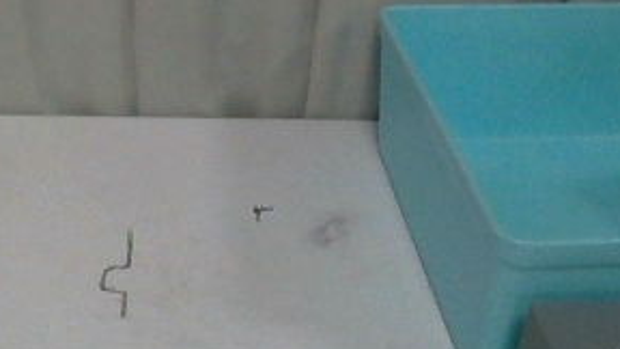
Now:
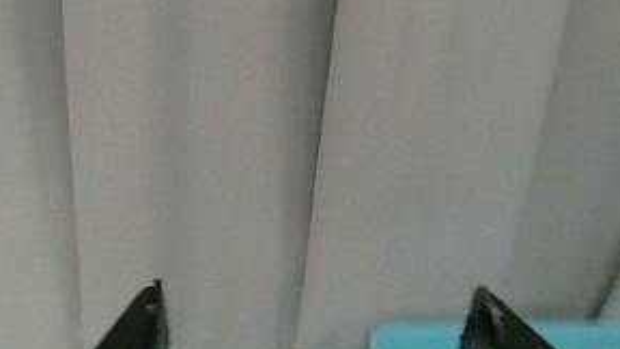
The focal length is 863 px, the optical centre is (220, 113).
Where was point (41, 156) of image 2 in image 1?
out of view
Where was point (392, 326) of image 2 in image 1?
[400, 5]
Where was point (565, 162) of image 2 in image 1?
out of view
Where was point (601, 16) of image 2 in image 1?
out of view
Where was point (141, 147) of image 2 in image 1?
out of view
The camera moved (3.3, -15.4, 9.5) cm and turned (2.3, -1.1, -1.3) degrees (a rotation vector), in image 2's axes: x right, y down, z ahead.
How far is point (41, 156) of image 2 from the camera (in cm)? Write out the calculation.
Match in image 1: out of view, so can't triangulate
Estimated depth ≈ 42.0 cm
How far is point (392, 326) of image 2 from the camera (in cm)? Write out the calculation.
Match in image 1: (400, 5)
Lens distortion: small
With the camera's turn undone = (400, 5) rotated by (-2.3, 1.1, 1.3) degrees = (419, 44)
Shift in y = 44 − 326 = -282 px
Pixels from centre = 44 − 113 = -69 px
Depth = (focal length × move down − pixels from centre × move ahead) ÷ shift = (863 × (-15.4) − (-69) × 9.5) ÷ (-282) = (-13290.2 − (-655.5)) ÷ (-282) = -12634.7 ÷ (-282) = 44.8 cm
